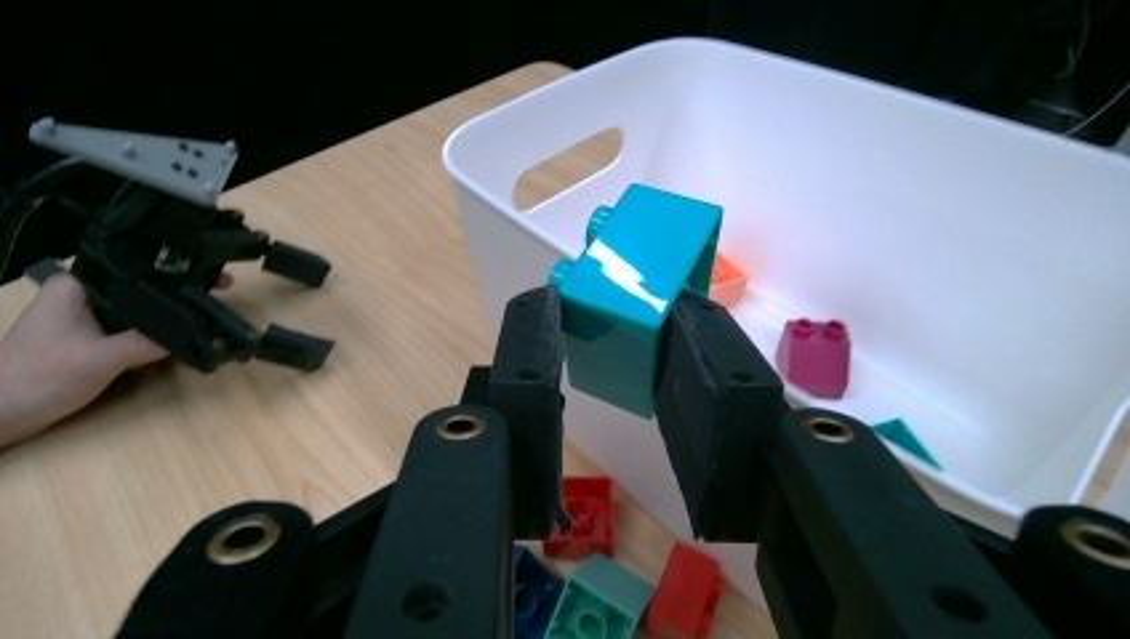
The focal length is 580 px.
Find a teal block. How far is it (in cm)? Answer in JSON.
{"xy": [646, 259], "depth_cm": 11.0}
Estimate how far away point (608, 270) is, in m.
0.108
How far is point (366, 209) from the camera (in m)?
0.480
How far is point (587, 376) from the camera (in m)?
0.127
